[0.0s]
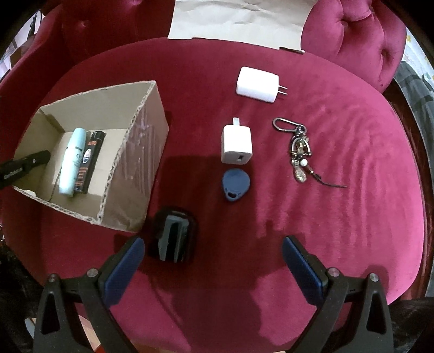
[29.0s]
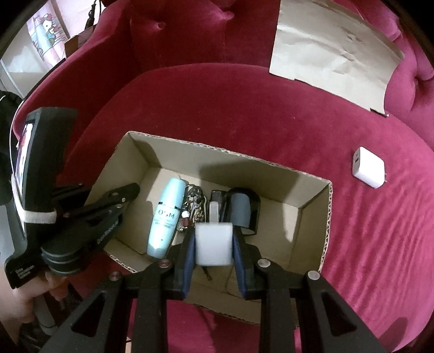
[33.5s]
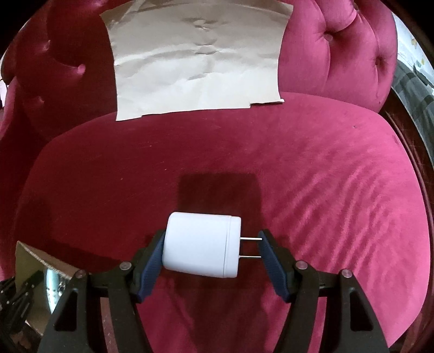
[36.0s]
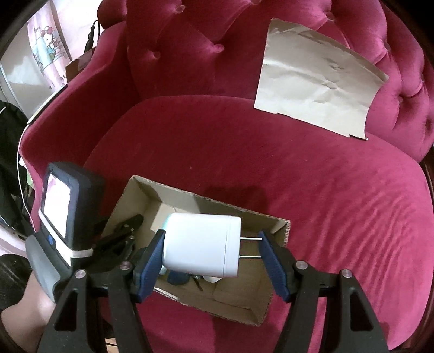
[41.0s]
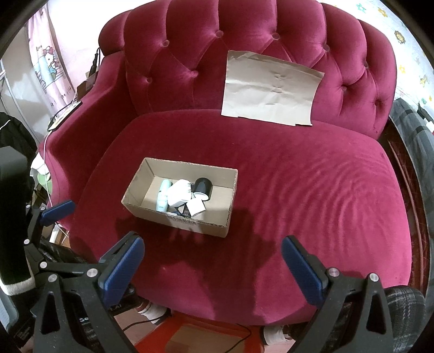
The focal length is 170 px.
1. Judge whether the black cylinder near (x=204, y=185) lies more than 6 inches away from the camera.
yes
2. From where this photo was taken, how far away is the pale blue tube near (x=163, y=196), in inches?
13.5 inches
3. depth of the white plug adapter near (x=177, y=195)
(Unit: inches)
12.7 inches
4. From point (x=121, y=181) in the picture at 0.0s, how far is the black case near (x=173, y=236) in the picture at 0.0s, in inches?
2.1 inches
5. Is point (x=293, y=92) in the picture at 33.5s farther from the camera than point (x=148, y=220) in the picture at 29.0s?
yes
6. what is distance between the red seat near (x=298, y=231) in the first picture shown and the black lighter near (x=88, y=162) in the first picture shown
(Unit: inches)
9.4 inches
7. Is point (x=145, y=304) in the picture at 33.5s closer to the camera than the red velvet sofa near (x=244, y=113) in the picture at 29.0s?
yes
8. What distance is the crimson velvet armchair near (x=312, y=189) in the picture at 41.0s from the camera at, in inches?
13.8 inches
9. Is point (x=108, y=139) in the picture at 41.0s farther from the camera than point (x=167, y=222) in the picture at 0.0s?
yes
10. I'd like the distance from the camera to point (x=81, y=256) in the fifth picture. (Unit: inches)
11.8 inches
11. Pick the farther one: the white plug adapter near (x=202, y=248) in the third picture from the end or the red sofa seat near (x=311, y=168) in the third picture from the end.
the red sofa seat
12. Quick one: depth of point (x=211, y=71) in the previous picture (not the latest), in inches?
14.0 inches
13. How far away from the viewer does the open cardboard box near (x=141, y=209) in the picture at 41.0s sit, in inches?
11.6 inches
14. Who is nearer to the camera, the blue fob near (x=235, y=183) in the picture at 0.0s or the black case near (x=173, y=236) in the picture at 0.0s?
the black case
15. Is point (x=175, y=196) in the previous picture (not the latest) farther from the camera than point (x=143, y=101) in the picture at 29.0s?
no
